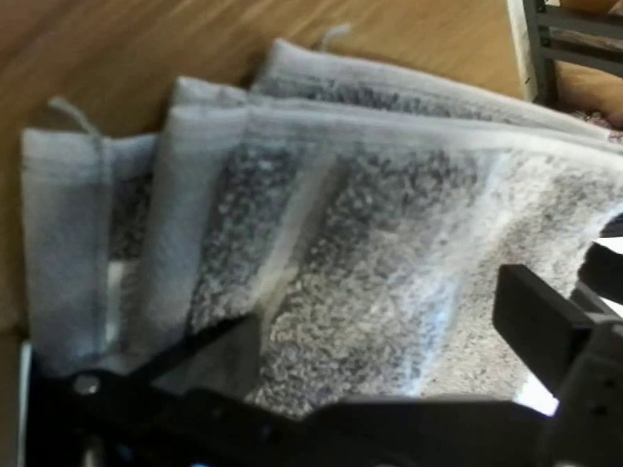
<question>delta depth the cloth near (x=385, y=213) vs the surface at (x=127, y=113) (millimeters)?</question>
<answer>39</answer>
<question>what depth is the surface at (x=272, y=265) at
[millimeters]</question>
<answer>134</answer>
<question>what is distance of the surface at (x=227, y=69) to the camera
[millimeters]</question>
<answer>106</answer>
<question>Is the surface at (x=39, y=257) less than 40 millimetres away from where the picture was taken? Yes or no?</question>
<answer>no</answer>
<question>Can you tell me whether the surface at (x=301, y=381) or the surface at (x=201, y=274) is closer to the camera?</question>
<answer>surface at (x=201, y=274)</answer>
